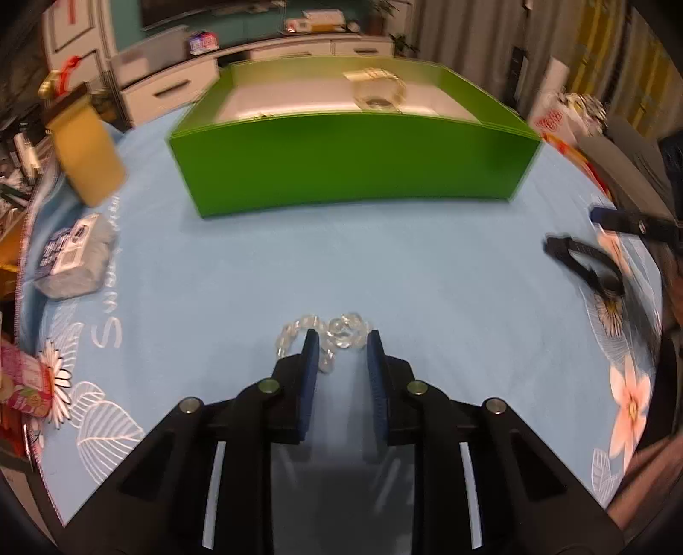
Tell me the depth offset from pixel [130, 158] to pixel [142, 121]. A rough figure will do.
Answer:
Roughly 0.80 meters.
Which of pixel [290, 419] and pixel [395, 474] is at the greater distance from the camera?
Answer:
Pixel [395, 474].
Now find how far pixel [130, 158] is from pixel [290, 419]. A rough figure will do.
Answer:
Roughly 0.37 meters.
depth from camera for pixel [502, 141]
A rough figure will do.
Answer:
Roughly 0.15 meters.
What is the depth value of pixel [434, 161]? A rough figure will do.
Answer:
Roughly 0.16 meters.
